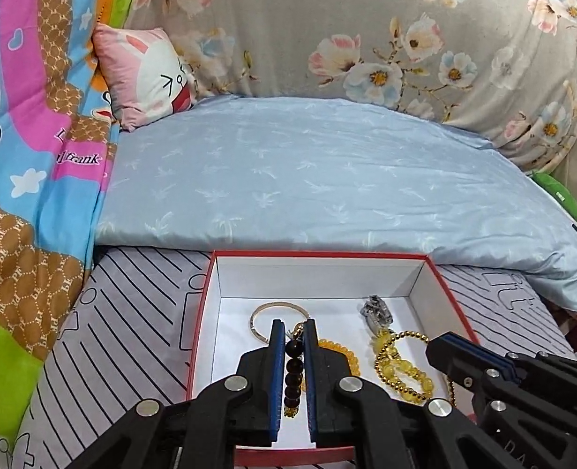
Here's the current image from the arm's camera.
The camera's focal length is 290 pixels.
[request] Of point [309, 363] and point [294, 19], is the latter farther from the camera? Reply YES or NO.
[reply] YES
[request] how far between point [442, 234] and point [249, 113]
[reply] 68.6cm
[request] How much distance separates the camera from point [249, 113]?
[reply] 83.8cm
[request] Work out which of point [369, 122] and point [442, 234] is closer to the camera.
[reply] point [442, 234]
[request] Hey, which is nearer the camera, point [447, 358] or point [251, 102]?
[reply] point [447, 358]
